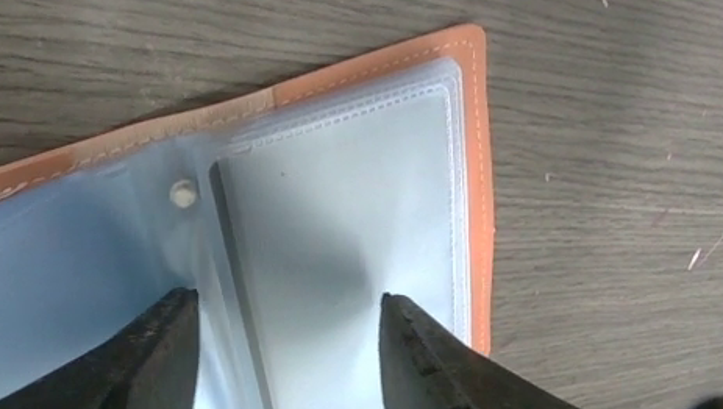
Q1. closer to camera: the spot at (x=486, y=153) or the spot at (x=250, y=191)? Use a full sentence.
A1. Checking the spot at (x=486, y=153) against the spot at (x=250, y=191), the one with less depth is the spot at (x=250, y=191).

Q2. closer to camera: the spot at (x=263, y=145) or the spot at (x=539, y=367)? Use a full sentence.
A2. Checking the spot at (x=263, y=145) against the spot at (x=539, y=367), the one with less depth is the spot at (x=263, y=145).

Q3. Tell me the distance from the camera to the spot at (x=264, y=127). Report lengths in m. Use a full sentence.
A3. The spot at (x=264, y=127) appears at a camera distance of 0.136 meters.

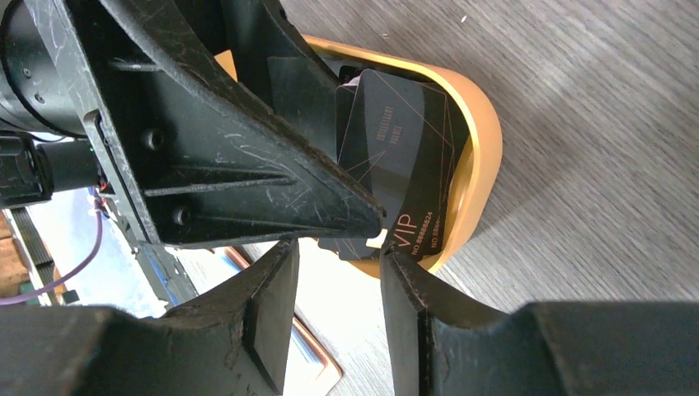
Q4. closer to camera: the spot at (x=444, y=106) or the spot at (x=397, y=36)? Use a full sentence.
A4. Checking the spot at (x=444, y=106) against the spot at (x=397, y=36), the one with less depth is the spot at (x=444, y=106).

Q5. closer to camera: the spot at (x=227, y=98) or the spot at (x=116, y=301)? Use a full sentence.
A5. Checking the spot at (x=227, y=98) against the spot at (x=116, y=301), the one with less depth is the spot at (x=227, y=98).

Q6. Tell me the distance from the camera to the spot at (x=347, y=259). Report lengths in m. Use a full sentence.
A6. The spot at (x=347, y=259) appears at a camera distance of 0.180 meters.

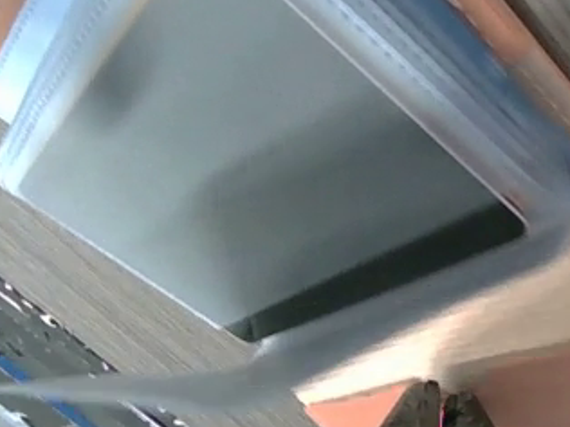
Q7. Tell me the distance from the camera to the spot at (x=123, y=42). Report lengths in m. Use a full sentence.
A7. The spot at (x=123, y=42) appears at a camera distance of 0.116 meters.

